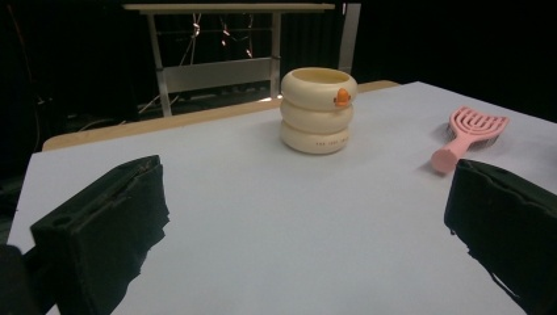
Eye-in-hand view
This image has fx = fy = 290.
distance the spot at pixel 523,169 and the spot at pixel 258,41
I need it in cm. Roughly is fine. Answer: around 187 cm
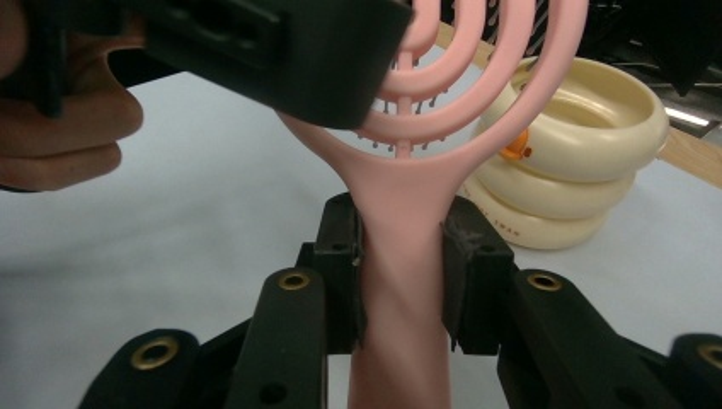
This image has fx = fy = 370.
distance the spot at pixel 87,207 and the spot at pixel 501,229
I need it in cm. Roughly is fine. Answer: around 31 cm
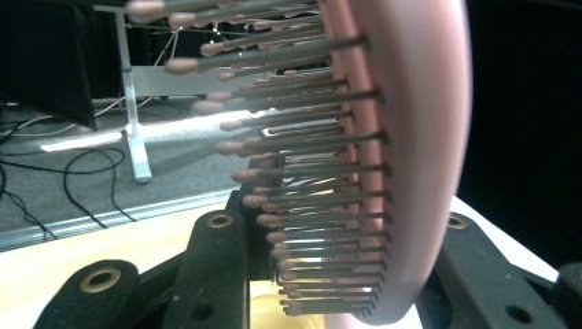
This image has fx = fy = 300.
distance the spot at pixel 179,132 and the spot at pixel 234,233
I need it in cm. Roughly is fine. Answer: around 179 cm
